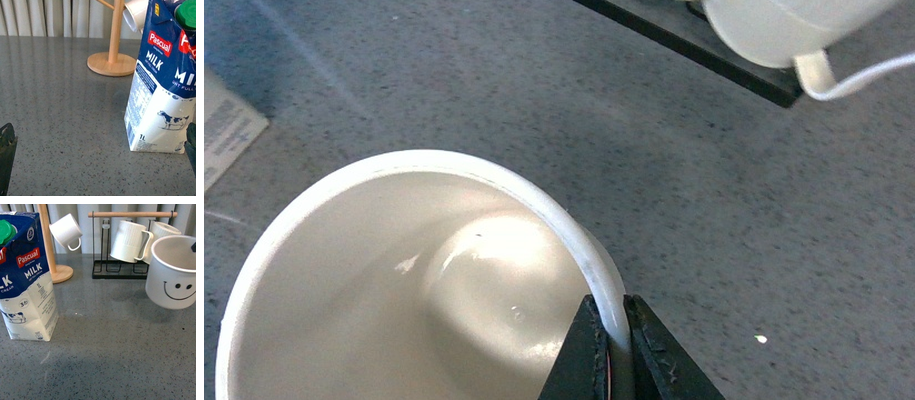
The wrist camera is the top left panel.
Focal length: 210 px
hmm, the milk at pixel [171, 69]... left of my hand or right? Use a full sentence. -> Aligning the TCP with the milk at pixel [171, 69] requires a shift to the right.
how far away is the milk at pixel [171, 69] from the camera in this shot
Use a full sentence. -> The camera's distance to the milk at pixel [171, 69] comes out to 8.2 inches.
